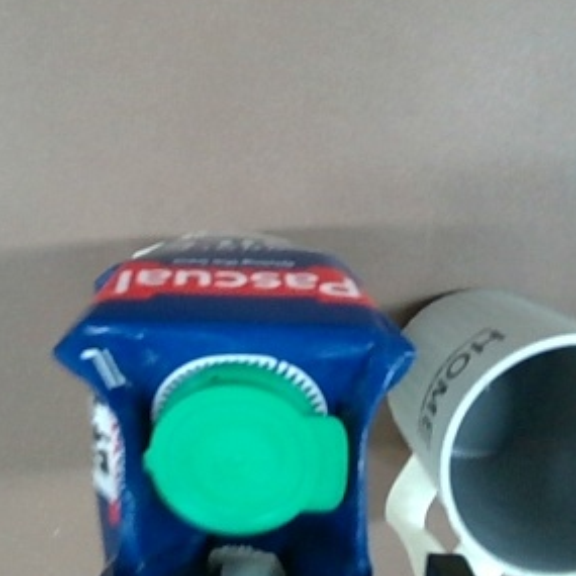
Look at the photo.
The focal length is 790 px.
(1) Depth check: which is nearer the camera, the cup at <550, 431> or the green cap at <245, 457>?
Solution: green cap
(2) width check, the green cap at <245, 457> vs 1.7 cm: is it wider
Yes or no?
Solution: Yes
